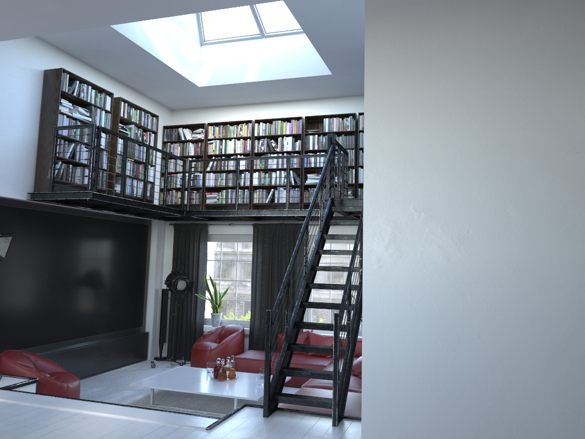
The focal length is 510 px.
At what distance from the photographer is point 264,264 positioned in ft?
27.8

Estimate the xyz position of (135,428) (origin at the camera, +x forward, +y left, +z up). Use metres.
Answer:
(3.66, 1.14, -1.66)

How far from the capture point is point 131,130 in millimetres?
7915

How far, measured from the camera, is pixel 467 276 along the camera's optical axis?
128 inches

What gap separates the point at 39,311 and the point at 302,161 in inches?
174

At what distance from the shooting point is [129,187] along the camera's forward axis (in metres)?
7.87

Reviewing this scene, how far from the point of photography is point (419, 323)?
330 centimetres

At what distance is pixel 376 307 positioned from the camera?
11.2 feet

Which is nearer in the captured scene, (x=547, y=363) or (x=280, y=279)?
(x=547, y=363)

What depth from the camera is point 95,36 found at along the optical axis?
21.2 ft

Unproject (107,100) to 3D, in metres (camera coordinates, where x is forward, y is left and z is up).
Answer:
(7.41, 2.71, 1.44)

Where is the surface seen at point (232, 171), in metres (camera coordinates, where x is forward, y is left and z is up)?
(8.78, 1.04, 0.49)

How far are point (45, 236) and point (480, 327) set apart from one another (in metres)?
5.72

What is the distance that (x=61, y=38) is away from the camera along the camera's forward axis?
21.4 feet

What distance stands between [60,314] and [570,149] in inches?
256

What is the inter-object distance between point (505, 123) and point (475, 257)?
0.89 metres

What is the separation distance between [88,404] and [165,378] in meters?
2.31

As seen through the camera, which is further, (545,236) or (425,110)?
(425,110)

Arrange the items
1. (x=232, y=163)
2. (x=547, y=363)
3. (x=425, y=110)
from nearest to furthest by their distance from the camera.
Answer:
(x=547, y=363)
(x=425, y=110)
(x=232, y=163)

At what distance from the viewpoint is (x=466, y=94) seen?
11.1 feet

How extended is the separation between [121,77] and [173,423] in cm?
572

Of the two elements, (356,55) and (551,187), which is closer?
(551,187)

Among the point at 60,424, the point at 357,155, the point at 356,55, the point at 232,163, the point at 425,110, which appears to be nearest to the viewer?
the point at 425,110
